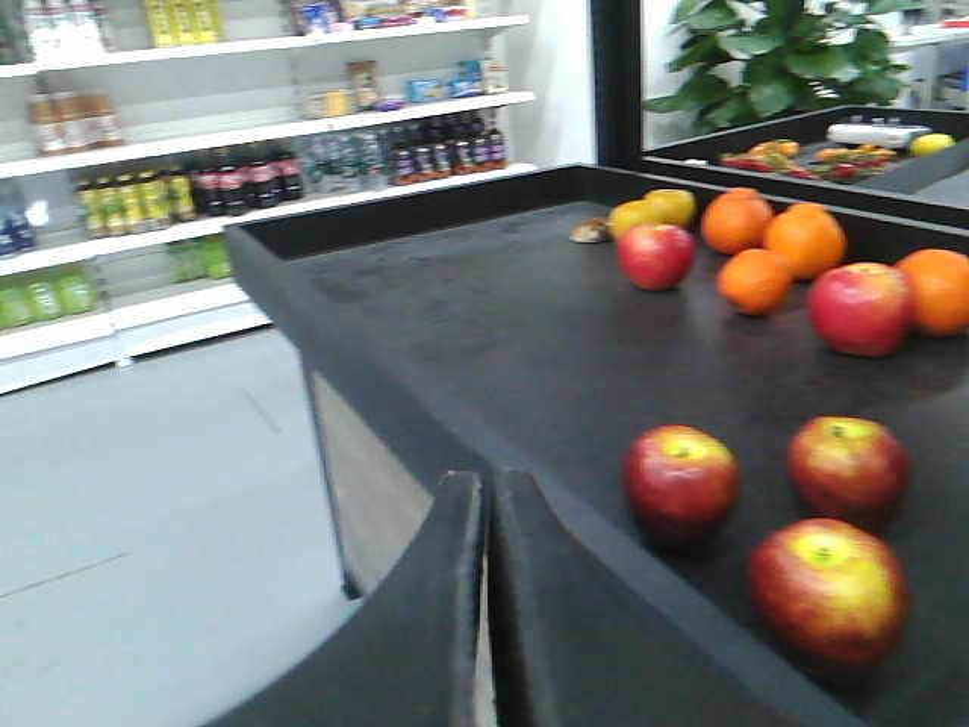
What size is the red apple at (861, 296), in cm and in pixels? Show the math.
True size ≈ 9.5 cm
Edge pixels: (861, 262), (861, 355)
Size in pixels = 355 - 262 = 93 px
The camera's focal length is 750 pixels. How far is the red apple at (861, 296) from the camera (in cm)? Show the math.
Distance from the camera = focal length × true size / size in pixels = 750 × 9.5 / 93 = 76.6 cm
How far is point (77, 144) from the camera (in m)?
2.60
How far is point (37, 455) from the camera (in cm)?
215.3
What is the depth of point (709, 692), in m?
0.06
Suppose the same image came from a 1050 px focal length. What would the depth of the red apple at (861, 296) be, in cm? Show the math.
Distance from the camera = focal length × true size / size in pixels = 1050 × 9.5 / 93 = 107.3 cm
